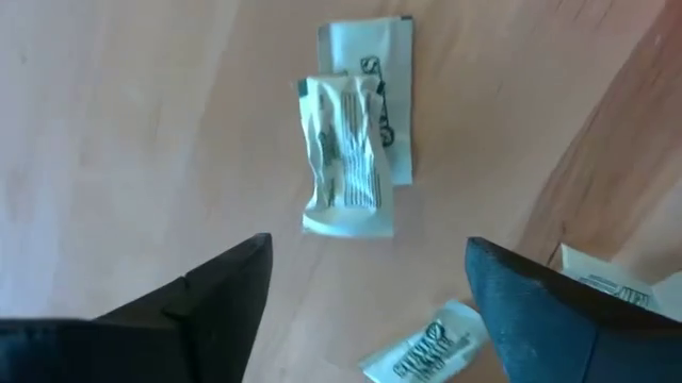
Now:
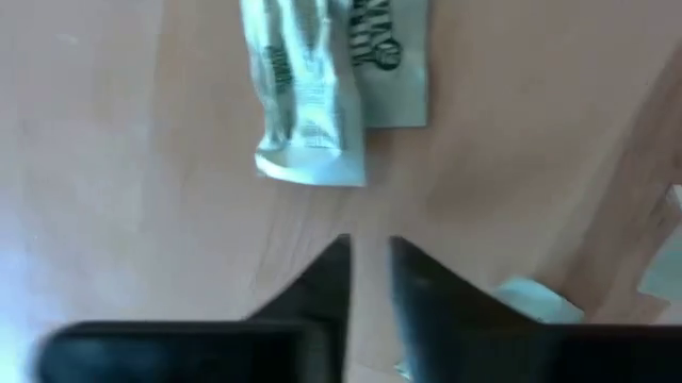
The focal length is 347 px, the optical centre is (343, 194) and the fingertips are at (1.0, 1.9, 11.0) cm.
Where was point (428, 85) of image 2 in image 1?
[412, 156]
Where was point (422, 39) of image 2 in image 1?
[408, 126]
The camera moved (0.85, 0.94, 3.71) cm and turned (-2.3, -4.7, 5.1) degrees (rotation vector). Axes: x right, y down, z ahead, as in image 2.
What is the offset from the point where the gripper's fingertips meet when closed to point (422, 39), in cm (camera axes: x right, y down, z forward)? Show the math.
Match in image 1: (408, 126)
Lens distortion: small
Corrected for the turn = (408, 126) rotated by (2.3, 4.7, -5.1) degrees = (432, 103)
Disparity in y = 103 − 39 = 64 px
Pixels from centre = 103 − 194 = -91 px
Depth = (focal length × move down − pixels from centre × move ahead) / disparity = (347 × 0.94 − (-91) × 3.71) / 64 = (326.18 − (-337.61)) / 64 = 663.79 / 64 = 10.4 cm
Right of the camera = (x − centre x) × depth / focal length = (422 − 343) × 10.4 / 347 = 2.4 cm
Down from the camera = (y − centre y) × depth / focal length = (39 − 194) × 10.4 / 347 = -4.6 cm
Offset = (right, down, depth) − fingertips = (2.4, -4.6, 10.4) − (1.0, 1.9, 11.0) = (1.4, -6.5, -0.6) cm
Would closing now pinch that exact spot? no
